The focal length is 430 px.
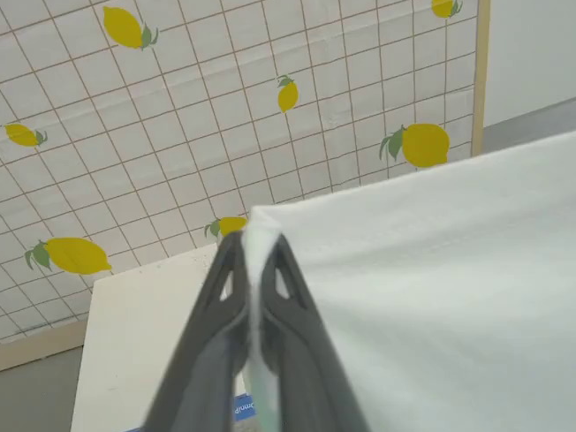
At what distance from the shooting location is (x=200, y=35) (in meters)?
0.539

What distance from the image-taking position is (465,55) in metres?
0.658

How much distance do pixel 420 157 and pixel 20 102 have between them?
23.75 inches

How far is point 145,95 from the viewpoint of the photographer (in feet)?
1.833

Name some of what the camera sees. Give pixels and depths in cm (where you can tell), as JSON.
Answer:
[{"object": "garment", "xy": [556, 328]}, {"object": "lemon-print panel", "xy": [71, 133], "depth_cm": 55.6}]

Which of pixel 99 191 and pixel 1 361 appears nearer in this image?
pixel 99 191

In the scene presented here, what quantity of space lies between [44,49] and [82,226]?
26.6 cm

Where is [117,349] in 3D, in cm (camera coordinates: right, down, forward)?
(-24.1, 18.9, 58.5)

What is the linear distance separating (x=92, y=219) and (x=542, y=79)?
924 millimetres

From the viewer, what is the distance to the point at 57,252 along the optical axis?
2.136 feet

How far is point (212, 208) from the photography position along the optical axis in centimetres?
68.7

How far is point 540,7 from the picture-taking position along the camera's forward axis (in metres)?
0.845

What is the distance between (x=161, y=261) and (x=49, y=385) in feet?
1.026

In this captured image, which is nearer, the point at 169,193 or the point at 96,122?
the point at 96,122

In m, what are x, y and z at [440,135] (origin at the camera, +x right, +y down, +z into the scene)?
(0.241, -0.130, 0.725)

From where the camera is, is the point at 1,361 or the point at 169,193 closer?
the point at 169,193

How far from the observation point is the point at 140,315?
62.7 cm

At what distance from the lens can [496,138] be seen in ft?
3.255
